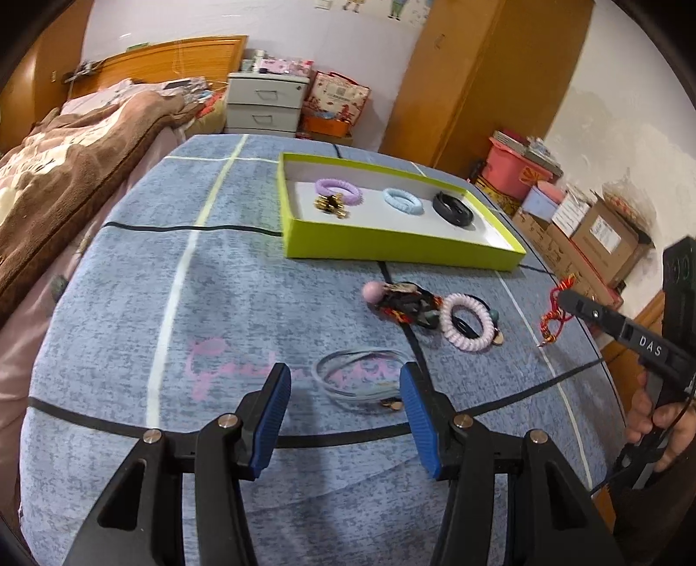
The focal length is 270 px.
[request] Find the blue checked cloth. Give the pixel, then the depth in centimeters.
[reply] (174, 270), 15.8 centimetres
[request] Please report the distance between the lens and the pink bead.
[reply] About 17.6 centimetres.
